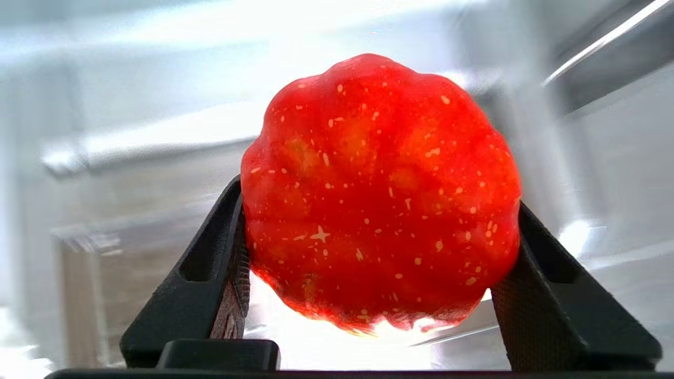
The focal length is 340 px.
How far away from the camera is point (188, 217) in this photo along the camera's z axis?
373mm

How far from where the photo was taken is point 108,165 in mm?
355

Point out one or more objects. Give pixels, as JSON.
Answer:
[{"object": "orange-red fruit", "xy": [379, 158]}]
